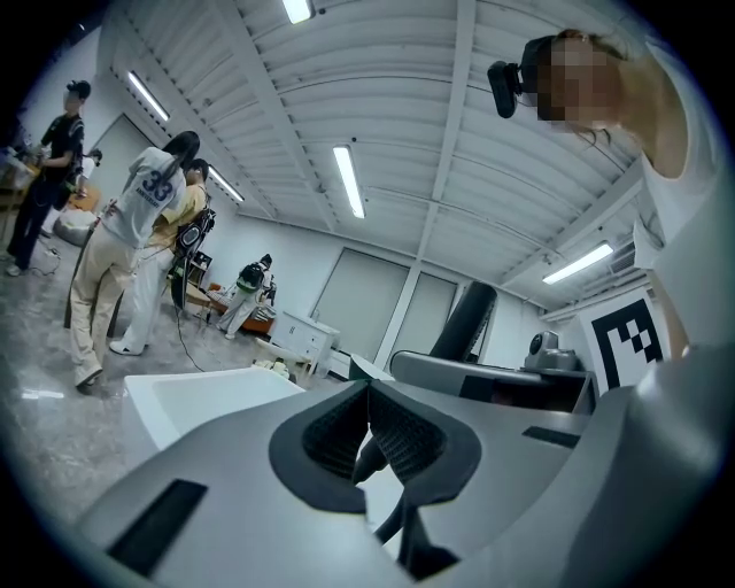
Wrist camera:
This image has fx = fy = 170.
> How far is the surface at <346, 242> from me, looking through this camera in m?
3.86 m.
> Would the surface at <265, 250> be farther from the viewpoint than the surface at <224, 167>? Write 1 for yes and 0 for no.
1
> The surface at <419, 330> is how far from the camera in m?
3.21 m.
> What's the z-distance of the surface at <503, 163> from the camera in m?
1.21 m.
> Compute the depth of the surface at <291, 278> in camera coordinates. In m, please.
3.79 m.
